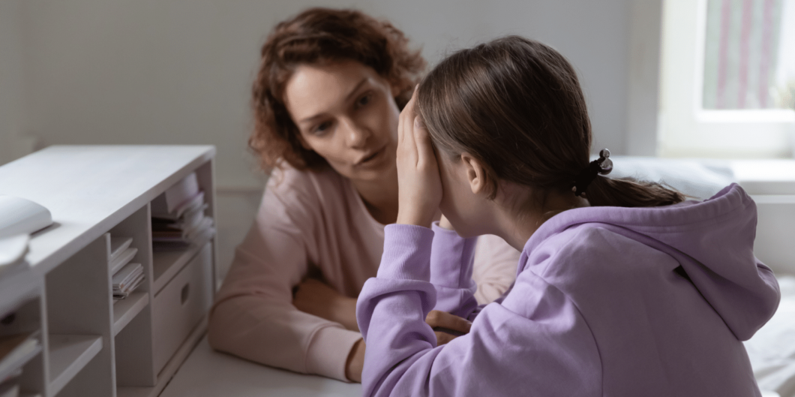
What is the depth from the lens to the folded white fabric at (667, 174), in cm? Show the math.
Edges: (611, 157), (735, 182)
Real span across the line of sight ≈ 30.7 cm
Span in pixels = √((735 − 611)² + (182 − 157)²) = 126 px
Focal length ≈ 660 px
Depth = focal length × real span / span in pixels = 660 × 30.7 / 126 = 160.8 cm
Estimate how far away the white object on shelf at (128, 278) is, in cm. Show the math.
Edges: (113, 294), (143, 267)
Real span across the line of sight ≈ 6.0 cm
Span in pixels = √((143 − 113)² + (294 − 267)²) = 40 px
Depth = focal length × real span / span in pixels = 660 × 6.0 / 40 = 99.0 cm
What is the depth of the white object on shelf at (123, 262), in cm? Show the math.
Edges: (110, 271), (137, 248)
Real span across the line of sight ≈ 5.2 cm
Span in pixels = √((137 − 110)² + (271 − 248)²) = 35 px
Depth = focal length × real span / span in pixels = 660 × 5.2 / 35 = 98.1 cm
